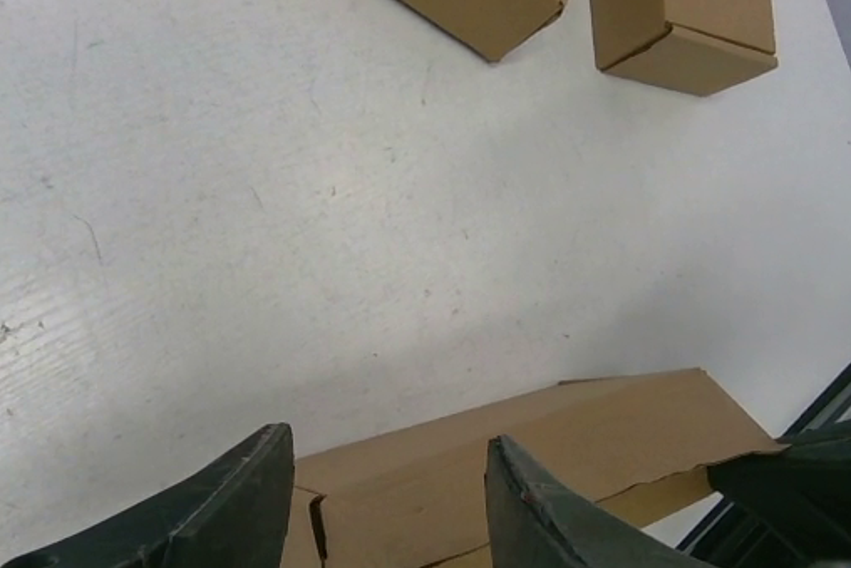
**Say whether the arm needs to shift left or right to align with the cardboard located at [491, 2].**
Hmm, right.

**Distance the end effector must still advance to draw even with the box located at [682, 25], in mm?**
Still 272 mm.

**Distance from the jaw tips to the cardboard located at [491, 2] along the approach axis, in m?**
Still 0.243 m.

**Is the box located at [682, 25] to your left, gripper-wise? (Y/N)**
N

